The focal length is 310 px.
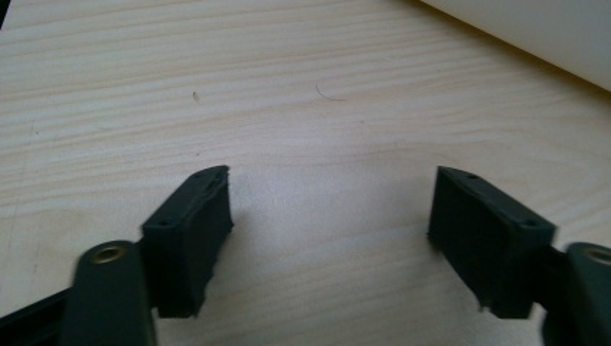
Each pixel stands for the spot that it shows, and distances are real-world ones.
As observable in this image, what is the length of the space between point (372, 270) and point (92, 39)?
0.164m

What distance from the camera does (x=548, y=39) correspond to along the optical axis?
130mm

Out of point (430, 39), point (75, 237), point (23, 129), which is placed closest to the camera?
point (75, 237)

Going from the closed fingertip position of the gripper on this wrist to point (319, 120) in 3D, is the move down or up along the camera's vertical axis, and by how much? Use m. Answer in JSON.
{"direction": "up", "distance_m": 0.029}

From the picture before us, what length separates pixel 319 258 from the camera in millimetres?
99

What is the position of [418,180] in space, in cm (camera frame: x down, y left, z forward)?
(0.3, -4.1, 11.3)

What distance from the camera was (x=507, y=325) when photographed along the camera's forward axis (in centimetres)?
8.2

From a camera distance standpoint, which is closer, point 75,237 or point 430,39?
point 75,237

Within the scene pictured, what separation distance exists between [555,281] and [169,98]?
0.454ft

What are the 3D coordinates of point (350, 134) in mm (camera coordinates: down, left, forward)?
(-15, -18, 123)

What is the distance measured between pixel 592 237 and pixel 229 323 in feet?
0.394

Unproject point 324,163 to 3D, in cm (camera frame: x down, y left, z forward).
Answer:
(-0.4, -0.7, 11.6)

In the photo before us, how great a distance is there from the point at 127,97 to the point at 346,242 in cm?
10.9

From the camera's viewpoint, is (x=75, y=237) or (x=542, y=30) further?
(x=542, y=30)

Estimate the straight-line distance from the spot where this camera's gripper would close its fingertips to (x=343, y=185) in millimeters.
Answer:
5

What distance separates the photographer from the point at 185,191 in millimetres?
78

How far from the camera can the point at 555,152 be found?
0.119 meters

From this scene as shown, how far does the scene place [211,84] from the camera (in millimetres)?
136

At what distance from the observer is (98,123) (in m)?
0.125

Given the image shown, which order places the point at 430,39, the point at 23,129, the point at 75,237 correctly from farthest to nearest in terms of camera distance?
the point at 430,39 → the point at 23,129 → the point at 75,237

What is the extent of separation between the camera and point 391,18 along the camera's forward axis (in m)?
0.157

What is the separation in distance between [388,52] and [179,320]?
0.135 m

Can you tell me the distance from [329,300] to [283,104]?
3.06 inches

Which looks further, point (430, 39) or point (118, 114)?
point (430, 39)

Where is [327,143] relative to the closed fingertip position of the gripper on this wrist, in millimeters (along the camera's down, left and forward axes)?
(-19, 1, 7)

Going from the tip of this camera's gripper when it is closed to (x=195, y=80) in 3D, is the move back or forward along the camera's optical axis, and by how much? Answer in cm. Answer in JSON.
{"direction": "forward", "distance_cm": 2.3}

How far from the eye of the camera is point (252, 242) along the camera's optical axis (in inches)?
4.01
